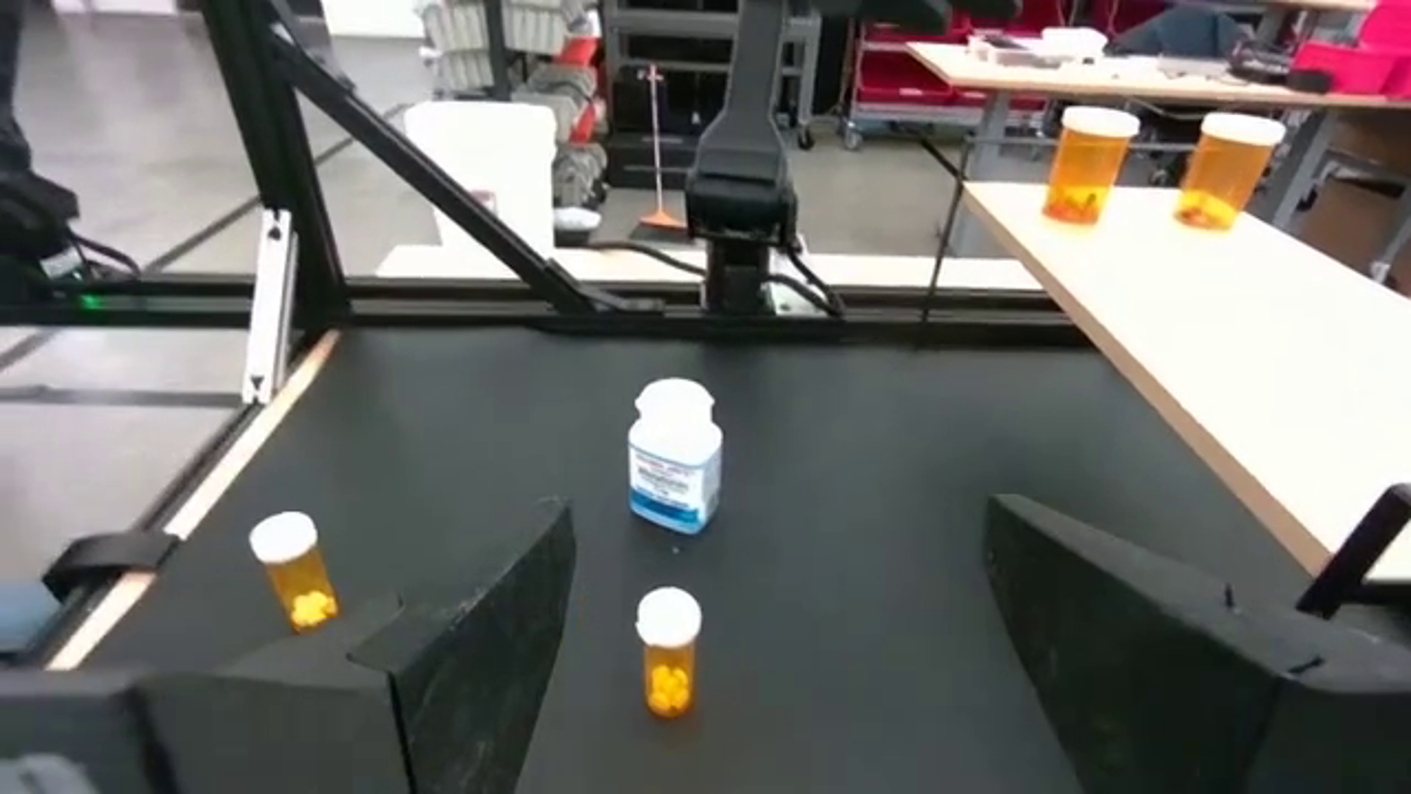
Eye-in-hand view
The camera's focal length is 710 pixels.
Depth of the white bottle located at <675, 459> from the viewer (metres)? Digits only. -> 0.403
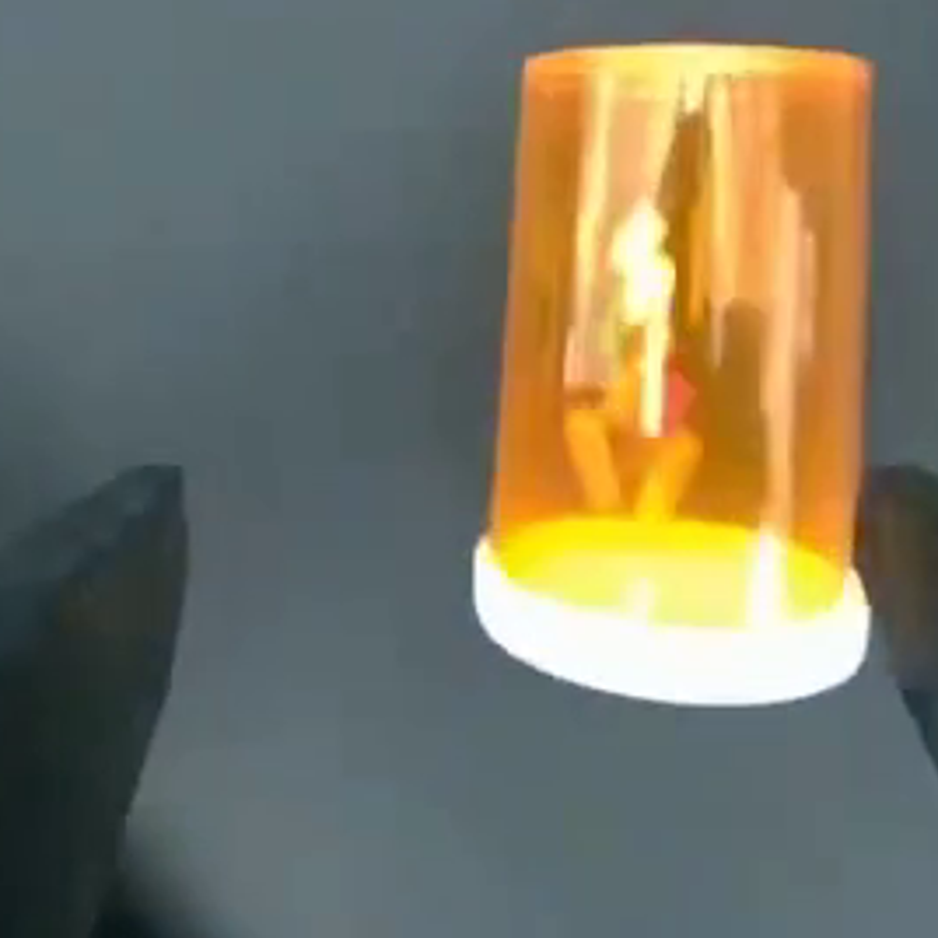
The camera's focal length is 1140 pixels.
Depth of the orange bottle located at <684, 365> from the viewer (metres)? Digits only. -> 0.108
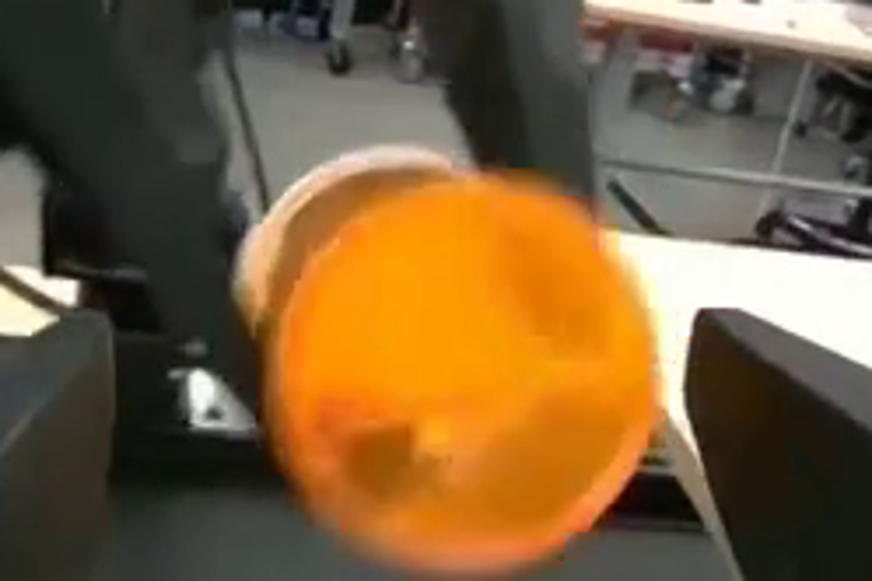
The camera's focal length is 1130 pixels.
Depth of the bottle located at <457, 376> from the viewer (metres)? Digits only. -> 0.116
